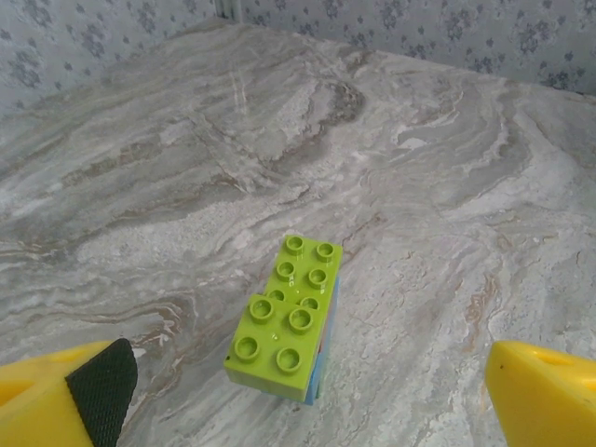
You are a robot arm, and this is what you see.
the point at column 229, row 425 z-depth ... 23.2 cm
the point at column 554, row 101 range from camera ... 49.2 cm
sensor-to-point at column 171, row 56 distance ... 61.2 cm
